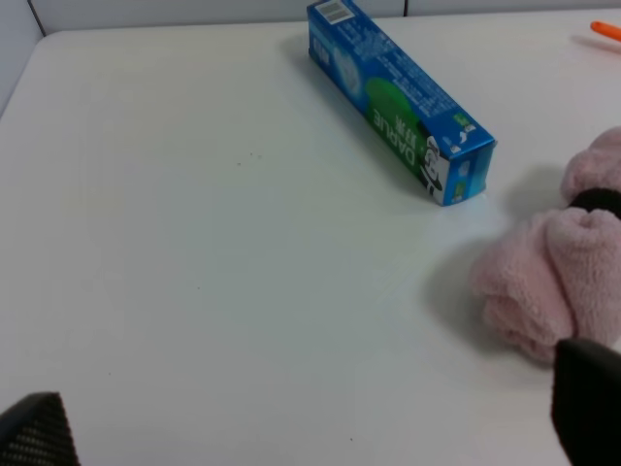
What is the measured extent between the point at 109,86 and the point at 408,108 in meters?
0.308

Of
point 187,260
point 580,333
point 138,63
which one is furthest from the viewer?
point 138,63

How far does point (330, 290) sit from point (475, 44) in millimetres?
366

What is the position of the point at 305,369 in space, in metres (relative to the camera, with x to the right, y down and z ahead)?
(-0.007, 0.091, 0.405)

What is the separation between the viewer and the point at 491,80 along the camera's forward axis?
0.612 meters

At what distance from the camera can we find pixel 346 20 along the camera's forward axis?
0.563 meters

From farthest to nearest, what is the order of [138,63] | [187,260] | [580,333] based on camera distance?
[138,63] → [187,260] → [580,333]

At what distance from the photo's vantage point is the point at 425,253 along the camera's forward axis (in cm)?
47.0

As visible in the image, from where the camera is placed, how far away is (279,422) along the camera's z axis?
380 millimetres

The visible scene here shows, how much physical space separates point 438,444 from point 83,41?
550mm

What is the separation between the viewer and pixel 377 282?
1.484 feet

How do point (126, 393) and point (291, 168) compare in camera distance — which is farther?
point (291, 168)

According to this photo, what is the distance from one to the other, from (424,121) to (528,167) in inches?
4.63

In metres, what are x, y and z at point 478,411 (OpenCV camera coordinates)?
(0.107, 0.114, 0.388)

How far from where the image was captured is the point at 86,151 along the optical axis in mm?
538

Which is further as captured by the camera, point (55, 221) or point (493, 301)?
point (55, 221)

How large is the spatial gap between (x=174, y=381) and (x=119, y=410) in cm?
3.8

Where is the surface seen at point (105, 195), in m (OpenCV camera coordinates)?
(-0.179, -0.035, 0.504)

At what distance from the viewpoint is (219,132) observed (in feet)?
1.832

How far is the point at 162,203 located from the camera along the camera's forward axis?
499 millimetres

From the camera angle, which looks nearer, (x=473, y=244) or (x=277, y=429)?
(x=277, y=429)

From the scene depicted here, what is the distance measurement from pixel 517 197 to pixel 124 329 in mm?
336

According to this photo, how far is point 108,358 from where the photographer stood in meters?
0.408
